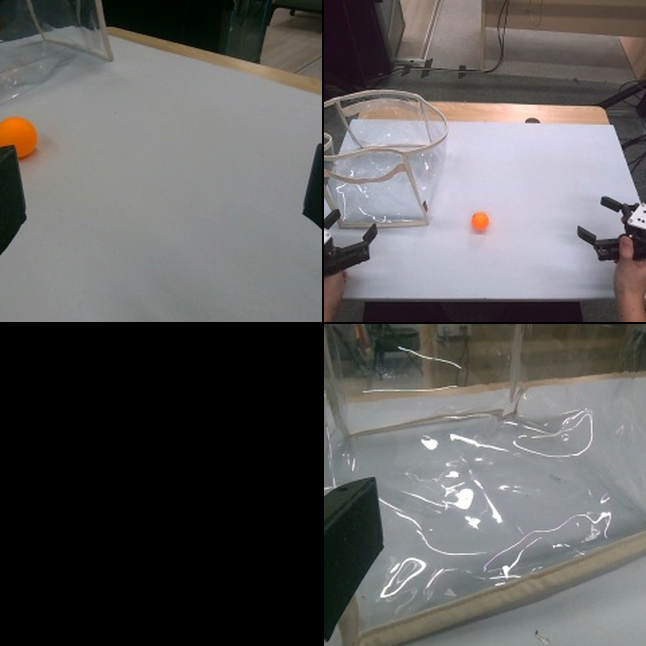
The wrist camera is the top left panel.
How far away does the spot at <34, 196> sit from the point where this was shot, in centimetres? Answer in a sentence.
The z-distance from the camera to the spot at <34, 196> is 24.4 centimetres.

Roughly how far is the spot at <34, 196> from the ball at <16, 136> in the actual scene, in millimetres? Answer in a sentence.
Between the spot at <34, 196> and the ball at <16, 136>, the distance is 66 millimetres.

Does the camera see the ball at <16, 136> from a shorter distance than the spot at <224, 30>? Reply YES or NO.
YES.

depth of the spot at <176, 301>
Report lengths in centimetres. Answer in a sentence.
The camera is separated from the spot at <176, 301> by 17.9 centimetres.

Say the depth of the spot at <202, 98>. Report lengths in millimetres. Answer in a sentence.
The depth of the spot at <202, 98> is 387 millimetres.

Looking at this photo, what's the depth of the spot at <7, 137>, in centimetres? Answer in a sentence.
From the lens, the spot at <7, 137> is about 26.6 centimetres away.

